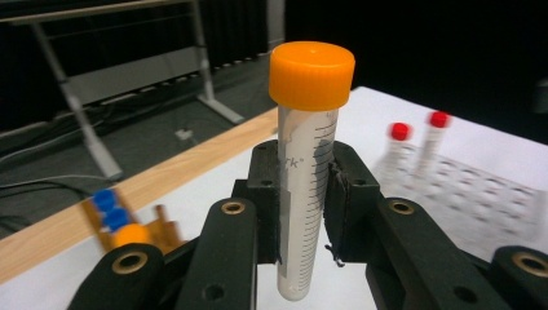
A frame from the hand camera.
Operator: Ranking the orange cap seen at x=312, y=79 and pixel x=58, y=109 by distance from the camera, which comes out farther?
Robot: Pixel x=58, y=109
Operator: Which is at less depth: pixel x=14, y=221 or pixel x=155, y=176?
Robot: Pixel x=155, y=176
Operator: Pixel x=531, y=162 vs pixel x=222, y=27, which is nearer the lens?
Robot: Pixel x=531, y=162
